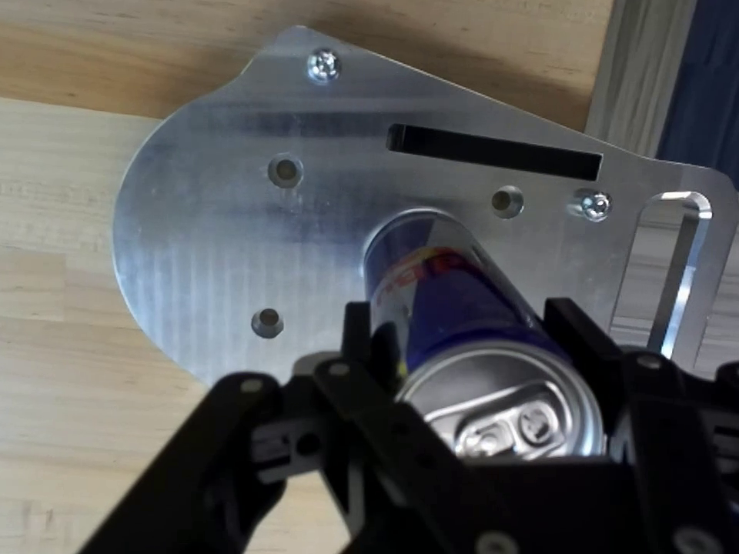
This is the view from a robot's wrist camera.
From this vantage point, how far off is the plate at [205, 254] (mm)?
Roughly 247 millimetres from the viewpoint.
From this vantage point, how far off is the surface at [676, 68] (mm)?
Roughly 1083 millimetres from the viewpoint.
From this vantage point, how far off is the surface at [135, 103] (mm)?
Roughly 243 millimetres from the viewpoint.
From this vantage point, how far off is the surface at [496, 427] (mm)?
Roughly 123 millimetres from the viewpoint.
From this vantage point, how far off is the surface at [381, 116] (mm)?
Roughly 238 millimetres from the viewpoint.
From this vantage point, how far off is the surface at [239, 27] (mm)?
Roughly 240 millimetres from the viewpoint.
